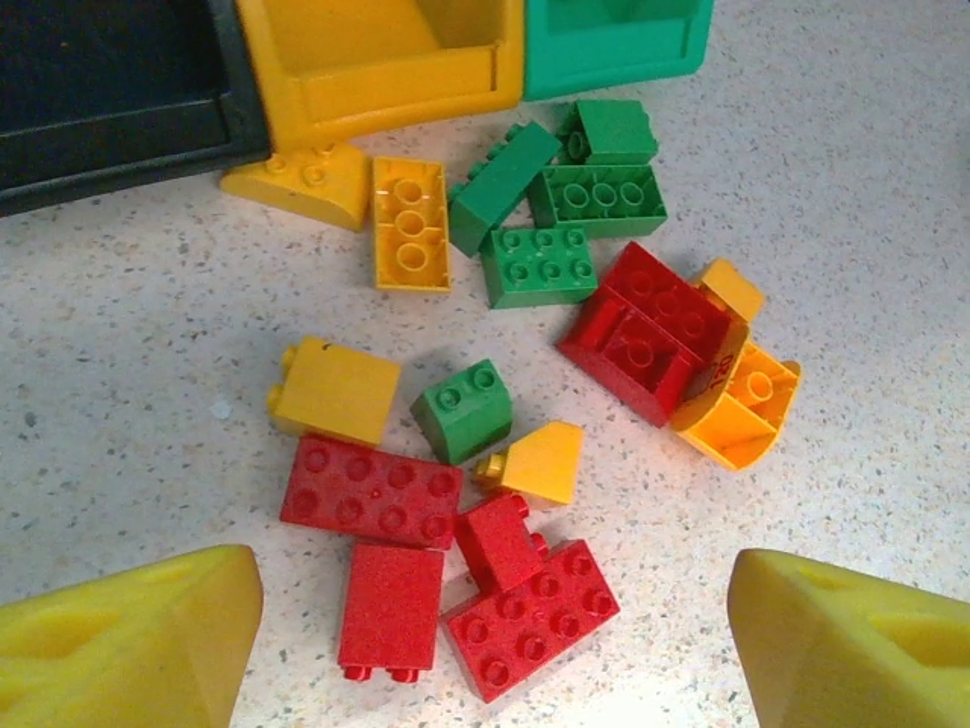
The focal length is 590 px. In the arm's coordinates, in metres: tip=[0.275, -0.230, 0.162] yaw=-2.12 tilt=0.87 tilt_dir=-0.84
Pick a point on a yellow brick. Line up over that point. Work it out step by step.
Yellow brick: pixel (335, 393)
Going straight down, the gripper lands at: (382, 579)
Gap right in the picture ≈ -0.021 m
Gap up in the picture ≈ 0.063 m
Picture right, in the arm's axes = (cos(yaw), sin(yaw)) = (cos(-2.12), sin(-2.12)) = (-0.522, -0.853)
Picture up, in the arm's axes = (-sin(yaw), cos(yaw)) = (0.853, -0.522)
Move = gap right × picture right + gap up × picture up = -0.021 × (-0.522, -0.853) + 0.063 × (0.853, -0.522) = (0.065, -0.015) m
Target = tip + move = (0.275, -0.230) + (0.065, -0.015) = (0.340, -0.245) m
Distance to move = √(0.065² + (-0.015)²) = 0.067 m
Already lined up (within 0.02 m)? 0.067 ≥ 0.02, so no
